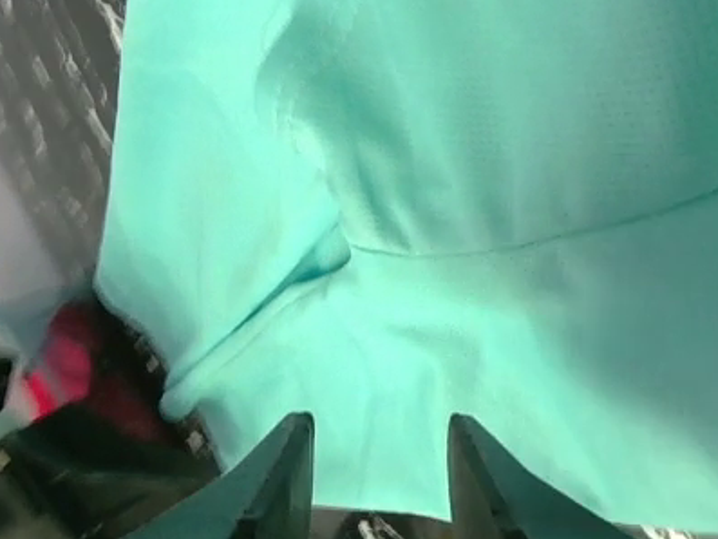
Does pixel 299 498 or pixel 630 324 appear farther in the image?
pixel 630 324

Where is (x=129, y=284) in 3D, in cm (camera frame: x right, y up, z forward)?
(-14.8, -1.1, 46.3)

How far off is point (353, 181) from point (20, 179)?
0.540 metres

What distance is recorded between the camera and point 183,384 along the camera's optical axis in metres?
0.488

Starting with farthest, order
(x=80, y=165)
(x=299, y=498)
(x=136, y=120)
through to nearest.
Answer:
(x=80, y=165), (x=136, y=120), (x=299, y=498)

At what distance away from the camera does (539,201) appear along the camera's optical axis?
162 mm

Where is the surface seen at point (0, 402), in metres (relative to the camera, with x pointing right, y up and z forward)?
(-0.234, -0.087, 0.463)

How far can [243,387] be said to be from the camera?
40.1 centimetres

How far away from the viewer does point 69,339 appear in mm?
630

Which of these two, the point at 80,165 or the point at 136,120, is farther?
the point at 80,165

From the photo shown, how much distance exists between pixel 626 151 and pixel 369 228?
0.284 feet

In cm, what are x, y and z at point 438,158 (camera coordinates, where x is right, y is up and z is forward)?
(2.0, 2.8, 18.2)

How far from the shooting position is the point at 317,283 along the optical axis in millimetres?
262

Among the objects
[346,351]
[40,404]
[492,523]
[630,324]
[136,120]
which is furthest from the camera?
[40,404]

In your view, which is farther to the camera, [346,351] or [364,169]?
[346,351]

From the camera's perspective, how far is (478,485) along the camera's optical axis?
0.102m

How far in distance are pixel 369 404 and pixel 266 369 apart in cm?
9.0

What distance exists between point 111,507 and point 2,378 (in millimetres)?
112

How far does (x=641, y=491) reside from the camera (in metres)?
0.183

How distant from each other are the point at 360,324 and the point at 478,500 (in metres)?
0.150

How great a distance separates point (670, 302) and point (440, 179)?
66 millimetres

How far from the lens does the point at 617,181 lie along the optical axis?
0.143 m

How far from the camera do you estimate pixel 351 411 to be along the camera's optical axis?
0.296 metres
